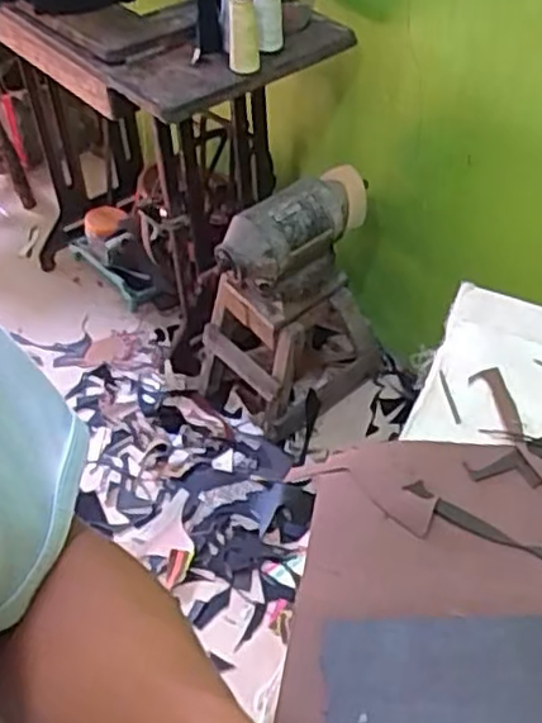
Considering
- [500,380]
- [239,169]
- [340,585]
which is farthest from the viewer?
[239,169]

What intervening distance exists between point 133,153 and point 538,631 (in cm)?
173.8

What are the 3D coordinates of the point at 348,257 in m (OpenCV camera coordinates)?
(0.171, -0.229, 1.770)

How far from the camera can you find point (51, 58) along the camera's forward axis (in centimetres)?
140.3

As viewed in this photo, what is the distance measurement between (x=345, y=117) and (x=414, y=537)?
1.071 m

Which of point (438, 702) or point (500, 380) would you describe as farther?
point (500, 380)

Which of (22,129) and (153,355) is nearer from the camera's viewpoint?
(153,355)

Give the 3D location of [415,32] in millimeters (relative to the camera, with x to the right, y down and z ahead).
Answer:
(241, -549, 1317)

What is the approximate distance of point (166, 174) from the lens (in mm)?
1535

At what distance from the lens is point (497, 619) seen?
23.54 inches

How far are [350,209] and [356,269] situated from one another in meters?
0.326

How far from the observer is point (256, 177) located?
1698 mm

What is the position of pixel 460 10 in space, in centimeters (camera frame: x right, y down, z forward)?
(28.9, -53.7, 120.4)

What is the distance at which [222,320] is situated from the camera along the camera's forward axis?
5.313ft

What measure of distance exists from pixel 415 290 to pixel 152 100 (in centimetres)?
73.2

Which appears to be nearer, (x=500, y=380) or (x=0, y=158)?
(x=500, y=380)

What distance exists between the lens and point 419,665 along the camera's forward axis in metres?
0.584

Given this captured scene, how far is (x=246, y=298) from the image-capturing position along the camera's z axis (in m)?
1.503

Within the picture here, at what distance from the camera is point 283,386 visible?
5.056 feet

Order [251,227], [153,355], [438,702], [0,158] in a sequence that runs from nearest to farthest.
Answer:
[438,702], [251,227], [153,355], [0,158]

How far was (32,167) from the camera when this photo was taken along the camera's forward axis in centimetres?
232.8

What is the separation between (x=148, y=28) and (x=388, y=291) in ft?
2.390

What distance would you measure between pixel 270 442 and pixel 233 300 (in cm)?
31.2
